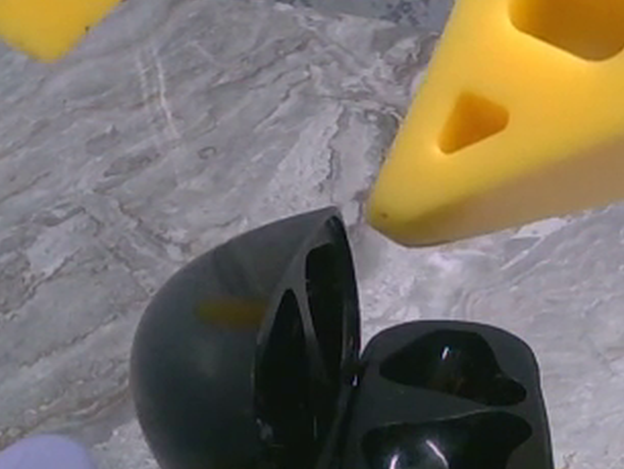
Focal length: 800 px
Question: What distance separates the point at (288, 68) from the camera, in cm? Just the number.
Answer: 65.5

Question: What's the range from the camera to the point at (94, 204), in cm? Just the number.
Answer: 52.9

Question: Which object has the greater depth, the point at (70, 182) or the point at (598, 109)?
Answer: point at (70, 182)

